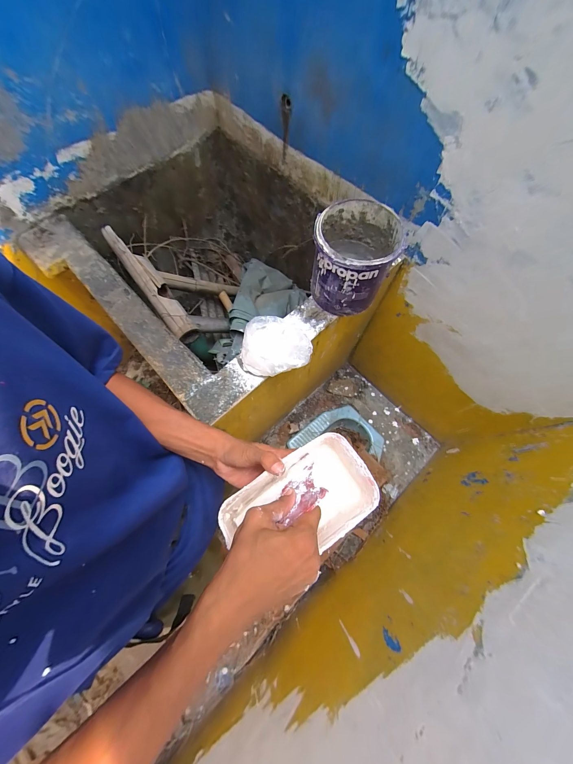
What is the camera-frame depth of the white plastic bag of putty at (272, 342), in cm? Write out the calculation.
Edge pixels: (241, 347), (313, 347)
True size across the view ~ 16.4 cm
Size in pixels = 313 - 241 = 72 px
Focal length ~ 270 px
Depth = focal length * true size / size in pixels = 270 * 16.4 / 72 = 61.5 cm
